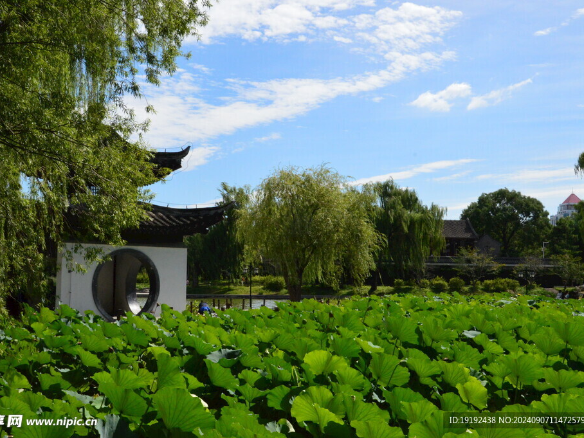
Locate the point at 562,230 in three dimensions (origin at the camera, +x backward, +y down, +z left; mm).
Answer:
(-45690, 1064, -24794)

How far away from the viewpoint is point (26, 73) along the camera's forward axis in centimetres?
424

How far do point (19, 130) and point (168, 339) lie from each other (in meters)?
2.53

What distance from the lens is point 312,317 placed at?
4.31 metres

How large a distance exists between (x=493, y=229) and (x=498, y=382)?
5089cm

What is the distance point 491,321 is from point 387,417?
2364 mm

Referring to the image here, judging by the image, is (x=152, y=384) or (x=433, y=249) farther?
(x=433, y=249)

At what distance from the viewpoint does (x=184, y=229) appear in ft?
37.6

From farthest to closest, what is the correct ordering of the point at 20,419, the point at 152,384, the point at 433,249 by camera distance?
the point at 433,249 → the point at 152,384 → the point at 20,419

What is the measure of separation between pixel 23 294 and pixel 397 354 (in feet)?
29.2

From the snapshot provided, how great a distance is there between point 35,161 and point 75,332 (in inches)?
82.1

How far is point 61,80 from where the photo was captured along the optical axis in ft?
16.4

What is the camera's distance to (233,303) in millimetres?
23289

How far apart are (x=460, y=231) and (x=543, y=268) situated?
1058 cm

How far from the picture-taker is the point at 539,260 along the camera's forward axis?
3408cm

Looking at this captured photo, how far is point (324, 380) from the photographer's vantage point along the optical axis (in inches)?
79.7

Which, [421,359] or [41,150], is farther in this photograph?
[41,150]

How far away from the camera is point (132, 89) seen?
6.37m

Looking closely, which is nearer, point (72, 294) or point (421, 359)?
point (421, 359)

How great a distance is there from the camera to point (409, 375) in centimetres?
204

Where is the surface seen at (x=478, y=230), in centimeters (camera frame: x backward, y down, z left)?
(-4986, 116, -1864)

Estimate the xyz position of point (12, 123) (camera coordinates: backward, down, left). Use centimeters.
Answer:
(-399, -77, 224)

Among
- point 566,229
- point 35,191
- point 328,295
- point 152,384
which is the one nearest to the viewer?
point 152,384
